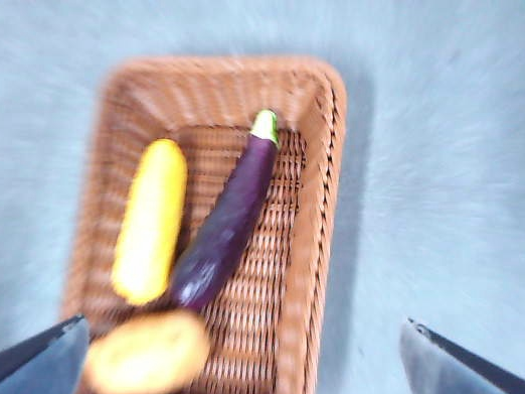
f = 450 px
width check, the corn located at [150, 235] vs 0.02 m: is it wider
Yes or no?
yes
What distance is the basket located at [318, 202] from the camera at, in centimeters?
The basket located at [318, 202] sits about 31.1 cm away.
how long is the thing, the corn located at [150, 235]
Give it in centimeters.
It measures roughly 13.3 cm.
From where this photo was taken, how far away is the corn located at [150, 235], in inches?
It's about 13.5 in away.
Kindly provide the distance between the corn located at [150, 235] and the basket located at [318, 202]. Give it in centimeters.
Roughly 12.9 cm.
